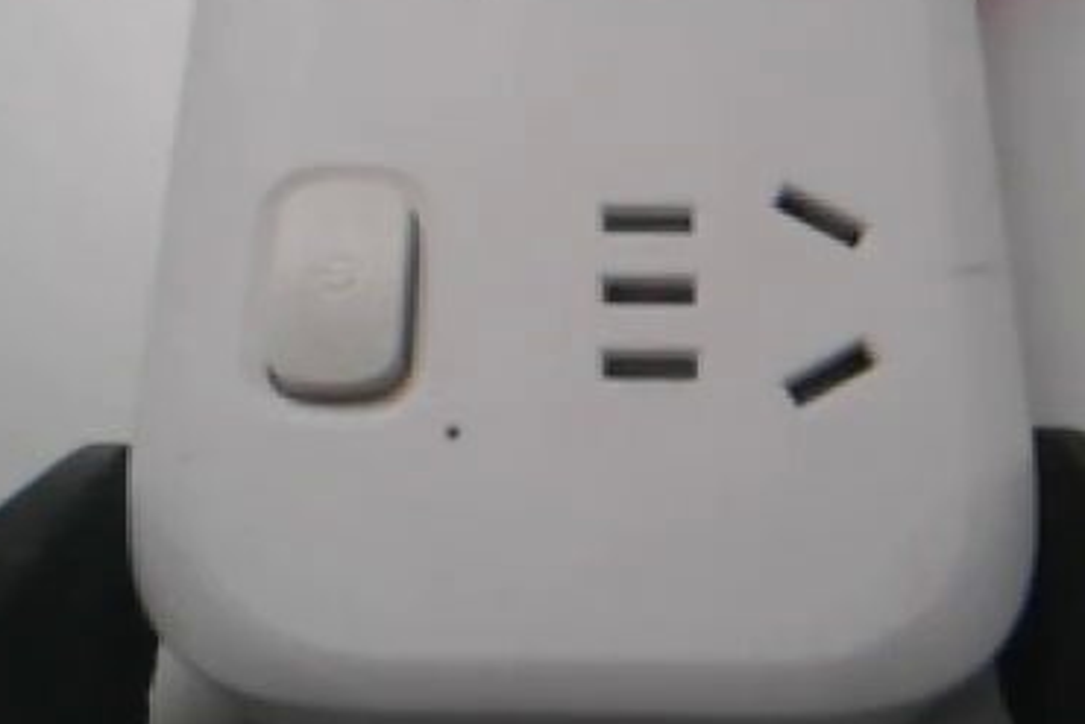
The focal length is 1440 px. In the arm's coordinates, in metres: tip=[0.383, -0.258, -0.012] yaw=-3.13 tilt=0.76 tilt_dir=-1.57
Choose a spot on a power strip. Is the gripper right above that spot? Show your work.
Power strip: at (602, 549)
Spot straight below the gripper: (586, 603)
Offset right in the picture ≈ 0.000 m
Offset up in the picture ≈ 0.001 m
Picture right, in the arm's axes = (cos(yaw), sin(yaw)) = (cos(-3.13), sin(-3.13)) = (-1.000, -0.012)
Picture up, in the arm's axes = (-sin(yaw), cos(yaw)) = (0.012, -1.000)
Move = offset right · picture right + offset up · picture up = 0.000 · (-1.000, -0.012) + 0.001 · (0.012, -1.000) = (0.000, -0.001) m
Target = tip + move = (0.383, -0.258) + (0.000, -0.001) = (0.383, -0.259) m
Length of the move = √(0.000² + (-0.001)²) = 0.001 m
Lined up (within 0.02 m)? 0.001 < 0.02, so yes
